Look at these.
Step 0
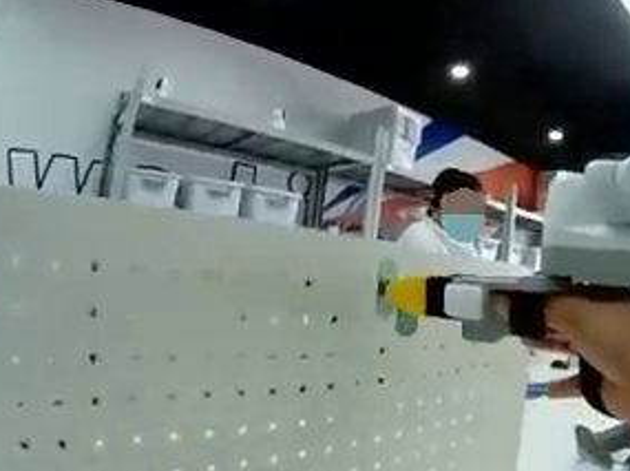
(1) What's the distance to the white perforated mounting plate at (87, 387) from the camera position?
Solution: ~0.250 m.
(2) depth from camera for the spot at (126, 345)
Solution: ~0.266 m.
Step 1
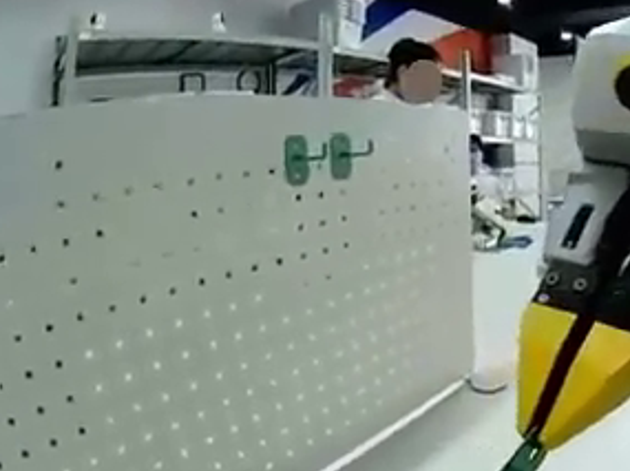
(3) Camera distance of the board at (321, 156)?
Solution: ~0.430 m.
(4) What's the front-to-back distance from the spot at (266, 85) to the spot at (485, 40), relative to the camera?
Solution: ~1.626 m.
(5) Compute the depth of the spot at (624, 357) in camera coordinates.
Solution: ~0.120 m.
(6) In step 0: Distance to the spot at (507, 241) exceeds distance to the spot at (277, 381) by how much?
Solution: ~3.218 m.
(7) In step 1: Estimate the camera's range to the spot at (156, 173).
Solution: ~0.336 m.
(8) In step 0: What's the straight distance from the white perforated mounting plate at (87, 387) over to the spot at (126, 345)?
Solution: ~0.037 m.
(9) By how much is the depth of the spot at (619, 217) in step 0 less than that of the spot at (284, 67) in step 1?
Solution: 2.992 m.
